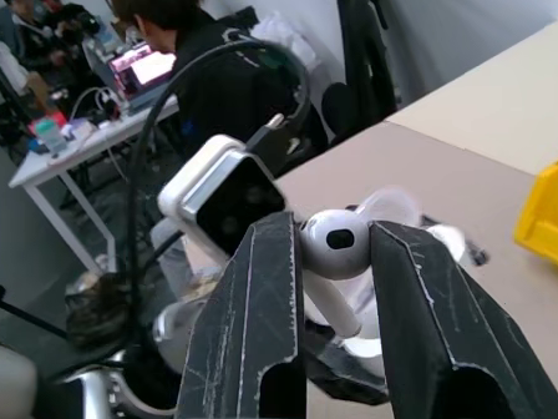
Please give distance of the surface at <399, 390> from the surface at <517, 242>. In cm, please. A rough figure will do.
36 centimetres
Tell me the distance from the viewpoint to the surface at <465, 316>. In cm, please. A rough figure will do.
7 centimetres
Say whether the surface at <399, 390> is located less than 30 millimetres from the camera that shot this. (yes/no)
no
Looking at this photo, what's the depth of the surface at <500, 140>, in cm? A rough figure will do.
60 centimetres
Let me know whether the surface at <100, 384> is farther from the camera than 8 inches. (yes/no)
yes
